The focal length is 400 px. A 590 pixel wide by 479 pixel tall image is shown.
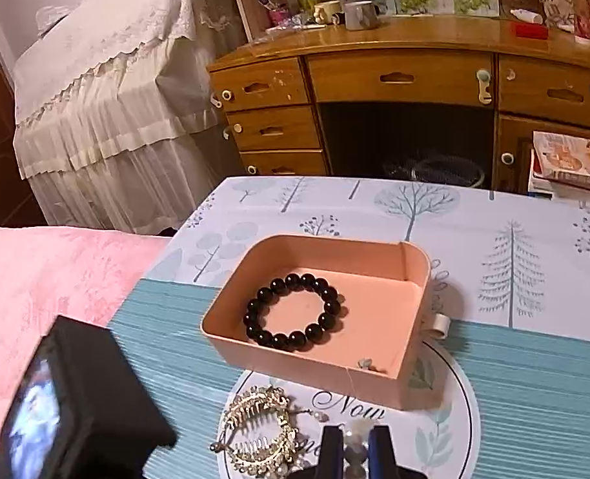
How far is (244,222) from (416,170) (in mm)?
926

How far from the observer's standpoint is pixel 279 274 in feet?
1.32

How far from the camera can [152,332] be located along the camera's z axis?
40.8cm

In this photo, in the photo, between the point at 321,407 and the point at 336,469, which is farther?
the point at 321,407

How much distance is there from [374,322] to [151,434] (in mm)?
258

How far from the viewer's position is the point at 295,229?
1.533 ft

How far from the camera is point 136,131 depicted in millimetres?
1351

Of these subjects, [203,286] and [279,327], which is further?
[203,286]

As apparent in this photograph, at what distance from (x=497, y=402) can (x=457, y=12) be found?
1385 millimetres

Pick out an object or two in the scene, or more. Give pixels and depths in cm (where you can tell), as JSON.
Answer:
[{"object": "wooden desk", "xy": [417, 89], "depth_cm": 93.0}, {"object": "black bead bracelet", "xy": [297, 311]}, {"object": "pink tray", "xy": [249, 351], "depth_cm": 30.3}]

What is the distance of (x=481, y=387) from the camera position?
257 millimetres

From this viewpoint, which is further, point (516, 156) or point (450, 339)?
point (516, 156)

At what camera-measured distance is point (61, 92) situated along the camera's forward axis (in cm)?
152.9

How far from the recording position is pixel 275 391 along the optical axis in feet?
0.97

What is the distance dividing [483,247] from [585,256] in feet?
0.37

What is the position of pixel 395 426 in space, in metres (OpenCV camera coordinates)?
(0.071, 0.134, 0.255)

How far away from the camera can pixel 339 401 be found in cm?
28.5

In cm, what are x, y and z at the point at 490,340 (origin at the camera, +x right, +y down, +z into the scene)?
(15.9, 7.8, 28.7)
